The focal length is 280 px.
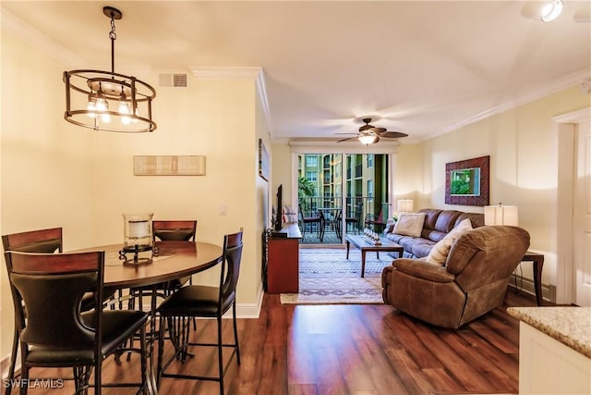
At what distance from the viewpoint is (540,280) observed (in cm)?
312

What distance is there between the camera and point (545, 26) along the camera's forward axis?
2.21 meters

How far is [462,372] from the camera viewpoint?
2.07 metres

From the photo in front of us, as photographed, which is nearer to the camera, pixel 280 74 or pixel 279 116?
pixel 280 74

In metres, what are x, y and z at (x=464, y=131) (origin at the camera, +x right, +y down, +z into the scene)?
(3.02, -1.17, 5.07)

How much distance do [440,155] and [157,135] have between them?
17.4ft

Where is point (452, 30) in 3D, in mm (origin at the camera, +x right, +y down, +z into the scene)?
(1261, -1331, 2270)

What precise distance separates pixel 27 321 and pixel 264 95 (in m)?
3.15

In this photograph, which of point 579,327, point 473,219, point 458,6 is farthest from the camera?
point 473,219

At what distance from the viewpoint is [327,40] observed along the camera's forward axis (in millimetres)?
2406

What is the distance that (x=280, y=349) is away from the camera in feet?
7.88

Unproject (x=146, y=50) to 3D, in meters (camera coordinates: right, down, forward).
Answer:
(-1.36, -1.34, 2.59)

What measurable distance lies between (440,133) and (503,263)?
150 inches

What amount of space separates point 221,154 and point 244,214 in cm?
69

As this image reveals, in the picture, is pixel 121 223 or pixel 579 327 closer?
pixel 579 327

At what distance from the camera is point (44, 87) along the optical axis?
242 centimetres

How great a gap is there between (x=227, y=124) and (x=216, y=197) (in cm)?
79

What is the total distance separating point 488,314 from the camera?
3055 millimetres

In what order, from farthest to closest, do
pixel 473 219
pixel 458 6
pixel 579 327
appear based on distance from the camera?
pixel 473 219 → pixel 458 6 → pixel 579 327

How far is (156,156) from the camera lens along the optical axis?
299cm

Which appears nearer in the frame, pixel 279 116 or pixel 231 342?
pixel 231 342

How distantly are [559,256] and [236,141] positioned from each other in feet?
13.0

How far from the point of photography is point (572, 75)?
308cm
